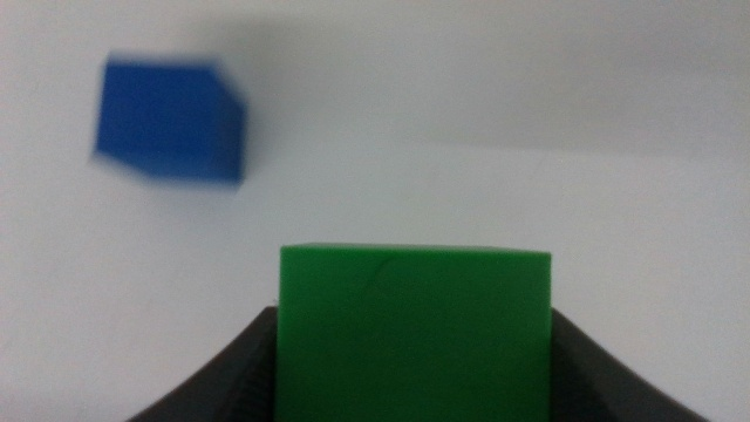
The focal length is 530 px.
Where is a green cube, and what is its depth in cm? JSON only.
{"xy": [415, 321], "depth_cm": 9.9}
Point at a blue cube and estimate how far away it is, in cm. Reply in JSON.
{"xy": [172, 110], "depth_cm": 21.4}
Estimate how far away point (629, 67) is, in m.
0.27
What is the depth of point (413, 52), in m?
0.27
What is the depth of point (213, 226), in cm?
26.0
